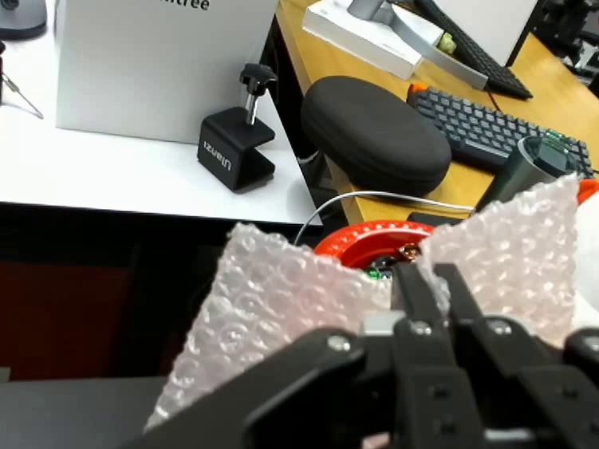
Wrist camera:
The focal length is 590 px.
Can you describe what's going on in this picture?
A black gripper reaches in from the bottom of the picture, with clear bubble wrap around its jaws and a red container just beyond. Behind it are a white table and a wooden-coloured desk, which hold various items of office and computer equipment.

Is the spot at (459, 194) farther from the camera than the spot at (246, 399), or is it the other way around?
The spot at (459, 194) is farther.

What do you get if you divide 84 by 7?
84 divided by 7 is 12.

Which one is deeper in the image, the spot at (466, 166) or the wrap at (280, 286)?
The more distant is the spot at (466, 166).

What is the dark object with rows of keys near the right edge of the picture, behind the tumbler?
A computer keyboard.

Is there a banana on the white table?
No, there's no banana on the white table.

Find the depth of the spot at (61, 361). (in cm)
Estimated at 120.9 cm.

